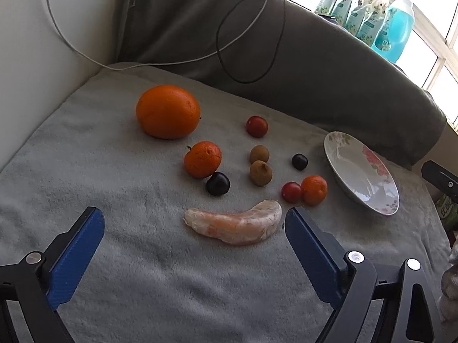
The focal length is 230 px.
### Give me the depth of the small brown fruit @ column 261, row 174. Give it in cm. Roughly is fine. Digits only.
26

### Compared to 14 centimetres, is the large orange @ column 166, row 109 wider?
no

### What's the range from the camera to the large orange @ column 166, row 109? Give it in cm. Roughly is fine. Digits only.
25

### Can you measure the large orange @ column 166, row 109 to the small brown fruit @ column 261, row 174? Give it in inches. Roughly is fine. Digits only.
5

